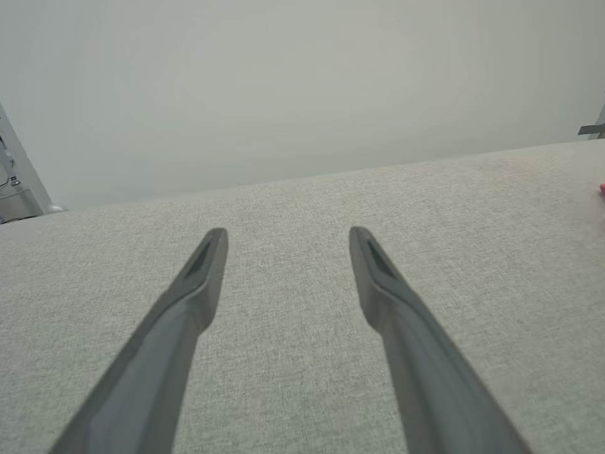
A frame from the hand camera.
Prompt: Estimate how far from the lens pixel [211, 180] is.
Options: 113 cm | 32 cm | 17 cm | 60 cm
Response: 60 cm

Prompt: From pixel [408, 34], how far is pixel [66, 90]?
Options: 57 cm | 35 cm | 93 cm
Response: 57 cm

Prompt: What's the camera depth reading for pixel [518, 329]?
Options: 12 cm | 19 cm
Response: 19 cm

Prompt: Could you figure out which of pixel [408, 34] and pixel [251, 201] is farther away?
Options: pixel [408, 34] | pixel [251, 201]
Response: pixel [408, 34]

Prompt: What is the true 3D distance from pixel [211, 180] to pixel [141, 232]?
Options: 141 cm | 69 cm | 34 cm
Response: 34 cm

Prompt: Work out how far pixel [174, 242] is from the camera's viewpoint.
Options: 27 cm | 39 cm | 18 cm | 56 cm
Response: 27 cm

